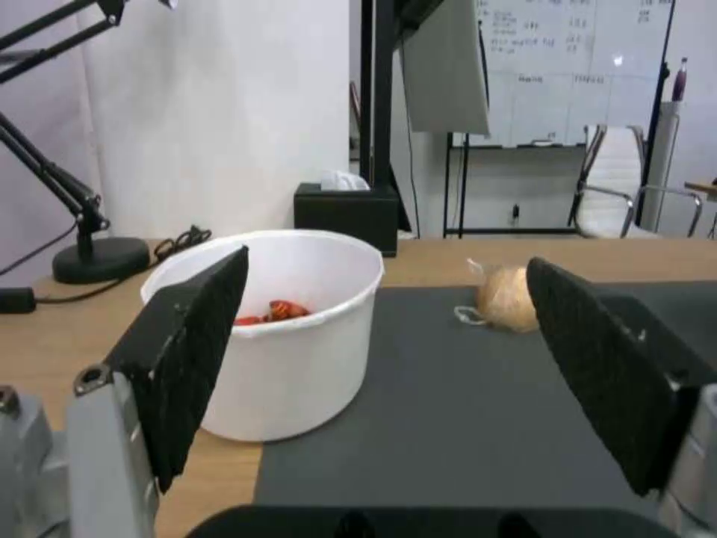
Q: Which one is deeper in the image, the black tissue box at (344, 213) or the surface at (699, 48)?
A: The surface at (699, 48)
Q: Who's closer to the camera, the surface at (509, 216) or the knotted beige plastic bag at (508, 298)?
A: The knotted beige plastic bag at (508, 298)
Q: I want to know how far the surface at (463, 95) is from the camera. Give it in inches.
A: 70 in
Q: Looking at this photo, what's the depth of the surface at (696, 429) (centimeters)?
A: 7 cm
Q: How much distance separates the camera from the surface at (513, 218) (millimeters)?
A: 3160 mm
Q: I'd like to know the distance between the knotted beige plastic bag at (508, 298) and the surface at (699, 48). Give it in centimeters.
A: 359 cm
